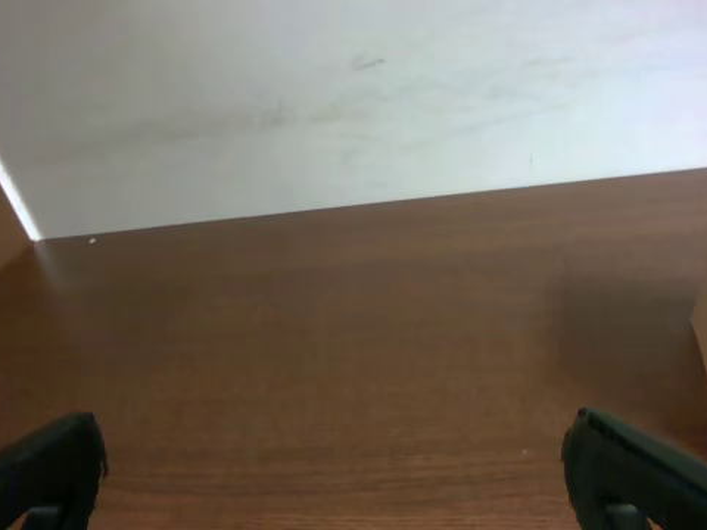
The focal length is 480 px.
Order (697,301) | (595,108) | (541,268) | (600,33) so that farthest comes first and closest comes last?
1. (595,108)
2. (600,33)
3. (541,268)
4. (697,301)

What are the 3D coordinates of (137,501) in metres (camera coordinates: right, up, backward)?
(-0.130, -0.143, -0.283)

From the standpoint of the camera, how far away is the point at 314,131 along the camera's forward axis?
0.59 metres

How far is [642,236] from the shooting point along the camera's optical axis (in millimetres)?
466

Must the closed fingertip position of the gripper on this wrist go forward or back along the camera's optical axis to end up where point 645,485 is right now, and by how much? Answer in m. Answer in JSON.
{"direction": "back", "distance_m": 0.023}

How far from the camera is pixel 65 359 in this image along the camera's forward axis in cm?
42.0

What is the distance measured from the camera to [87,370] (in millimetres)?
403

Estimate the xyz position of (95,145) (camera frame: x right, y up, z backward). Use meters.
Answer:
(-0.341, 0.158, -0.619)

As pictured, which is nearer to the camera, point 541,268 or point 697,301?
point 697,301

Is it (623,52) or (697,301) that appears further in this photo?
(623,52)

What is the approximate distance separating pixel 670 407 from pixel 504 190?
36.1 cm

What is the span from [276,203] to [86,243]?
10.80 inches

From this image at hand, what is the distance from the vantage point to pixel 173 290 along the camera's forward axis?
50.3cm

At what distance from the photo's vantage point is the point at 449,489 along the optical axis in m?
0.26

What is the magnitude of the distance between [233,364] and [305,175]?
0.31 metres

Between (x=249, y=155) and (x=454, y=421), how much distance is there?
0.44 metres

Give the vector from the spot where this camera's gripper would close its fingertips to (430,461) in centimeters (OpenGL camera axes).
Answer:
(4.9, -8.2, -18.7)

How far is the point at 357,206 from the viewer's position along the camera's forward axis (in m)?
0.63

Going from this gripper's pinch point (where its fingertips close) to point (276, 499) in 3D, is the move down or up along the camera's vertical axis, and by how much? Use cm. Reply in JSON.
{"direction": "down", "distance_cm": 10.1}

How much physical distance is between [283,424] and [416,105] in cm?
40.4

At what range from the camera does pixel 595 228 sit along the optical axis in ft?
1.61

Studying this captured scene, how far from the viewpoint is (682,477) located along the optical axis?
0.07 m

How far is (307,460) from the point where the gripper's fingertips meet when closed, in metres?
0.22

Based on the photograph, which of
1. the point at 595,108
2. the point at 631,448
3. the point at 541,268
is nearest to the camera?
the point at 631,448

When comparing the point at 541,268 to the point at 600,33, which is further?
the point at 600,33

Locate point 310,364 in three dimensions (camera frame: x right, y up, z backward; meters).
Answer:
(-0.034, -0.077, -0.371)

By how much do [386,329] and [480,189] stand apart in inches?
11.50
